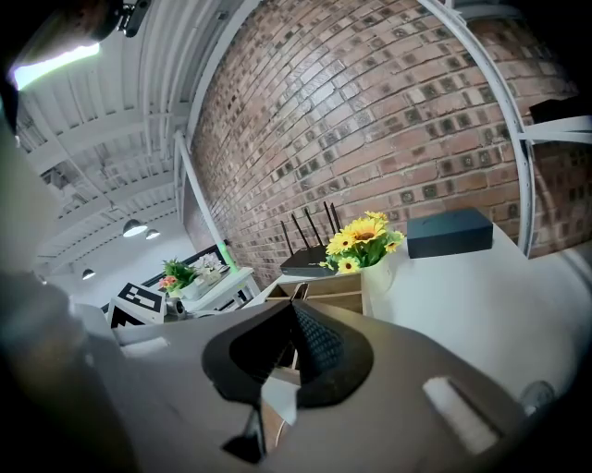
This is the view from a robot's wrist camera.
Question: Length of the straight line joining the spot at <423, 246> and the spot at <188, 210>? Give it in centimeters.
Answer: 374.9 centimeters

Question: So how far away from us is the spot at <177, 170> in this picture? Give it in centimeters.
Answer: 186.4 centimeters

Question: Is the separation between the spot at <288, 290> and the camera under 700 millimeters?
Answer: yep

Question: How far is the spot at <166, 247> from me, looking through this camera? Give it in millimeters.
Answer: 3350 millimeters

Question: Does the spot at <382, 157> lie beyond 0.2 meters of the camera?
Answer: yep

